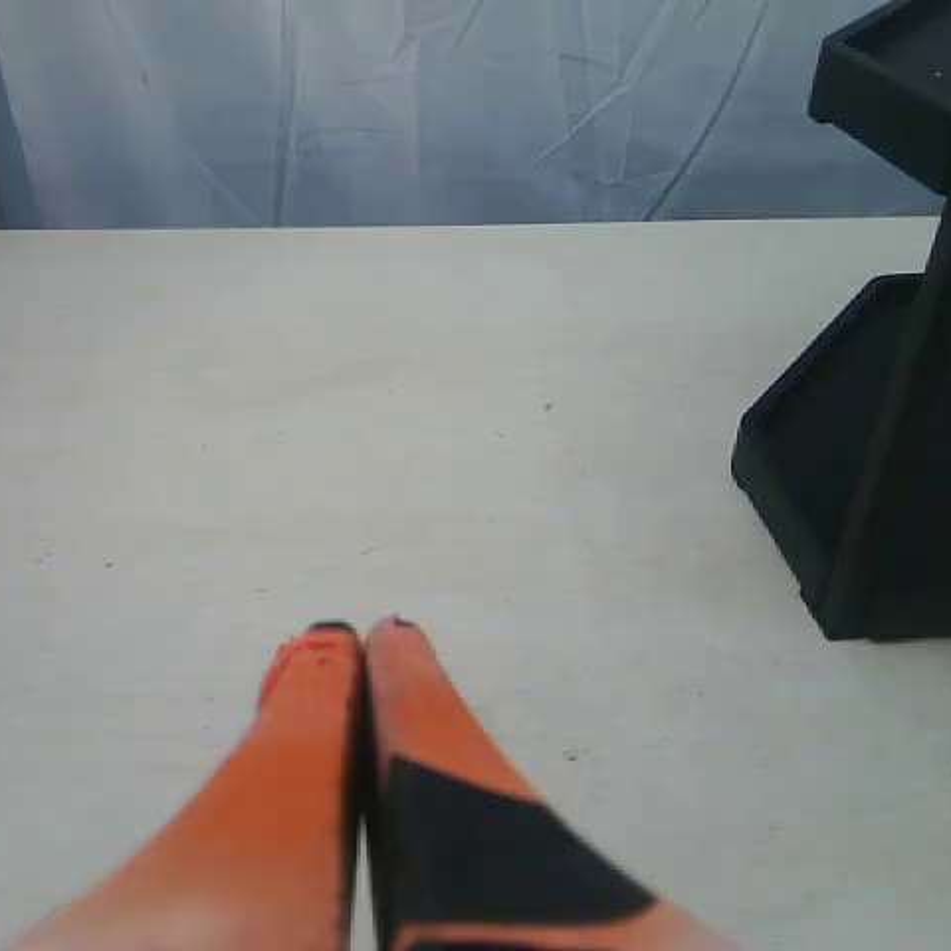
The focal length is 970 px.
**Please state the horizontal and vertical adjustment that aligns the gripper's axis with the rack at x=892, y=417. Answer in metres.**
right by 0.171 metres; down by 0.034 metres

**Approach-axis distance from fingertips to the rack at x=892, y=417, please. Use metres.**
0.195 metres

